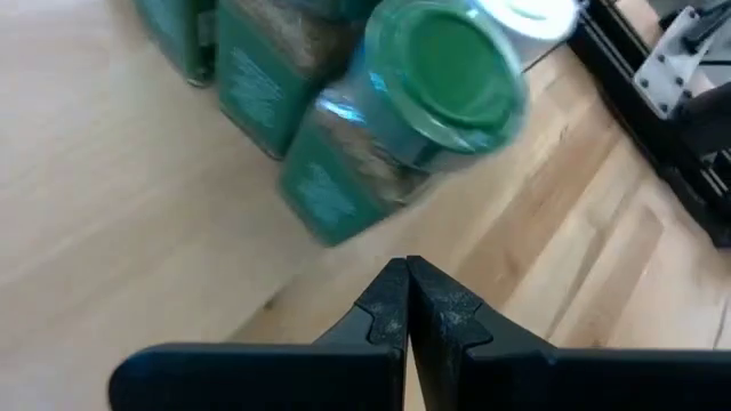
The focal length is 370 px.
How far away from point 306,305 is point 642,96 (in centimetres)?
37.0

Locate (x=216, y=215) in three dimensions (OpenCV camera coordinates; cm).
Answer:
(-6.6, 0.3, 16.1)

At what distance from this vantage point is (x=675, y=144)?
0.353 metres

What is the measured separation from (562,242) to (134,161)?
0.295 meters

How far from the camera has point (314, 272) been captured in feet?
0.712

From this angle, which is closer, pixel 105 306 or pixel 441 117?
pixel 441 117

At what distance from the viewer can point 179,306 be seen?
0.148 metres

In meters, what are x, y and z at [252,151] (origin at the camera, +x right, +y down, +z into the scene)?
(-0.054, -0.027, 0.175)

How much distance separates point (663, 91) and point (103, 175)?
46.4cm

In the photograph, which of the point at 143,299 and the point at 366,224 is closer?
the point at 366,224

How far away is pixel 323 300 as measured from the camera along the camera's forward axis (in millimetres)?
214

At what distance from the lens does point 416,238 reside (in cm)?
24.8

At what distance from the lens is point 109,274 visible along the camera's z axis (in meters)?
0.142

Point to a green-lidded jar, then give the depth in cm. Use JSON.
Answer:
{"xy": [440, 73], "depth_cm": 8.6}

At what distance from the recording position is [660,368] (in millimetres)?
34

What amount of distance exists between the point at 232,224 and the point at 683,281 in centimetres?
39.9

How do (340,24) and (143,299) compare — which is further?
(143,299)

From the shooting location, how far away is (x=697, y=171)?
0.357 meters
